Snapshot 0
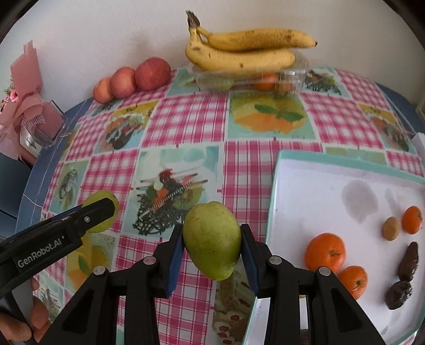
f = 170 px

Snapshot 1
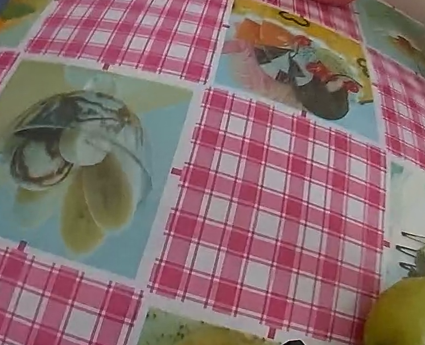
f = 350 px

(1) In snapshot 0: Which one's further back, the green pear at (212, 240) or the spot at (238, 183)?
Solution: The spot at (238, 183).
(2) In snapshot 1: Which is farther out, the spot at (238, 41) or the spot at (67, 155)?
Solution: The spot at (238, 41).
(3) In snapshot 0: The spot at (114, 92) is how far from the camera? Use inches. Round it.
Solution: Approximately 13 inches.
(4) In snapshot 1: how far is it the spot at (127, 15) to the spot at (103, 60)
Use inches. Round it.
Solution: Approximately 2 inches.
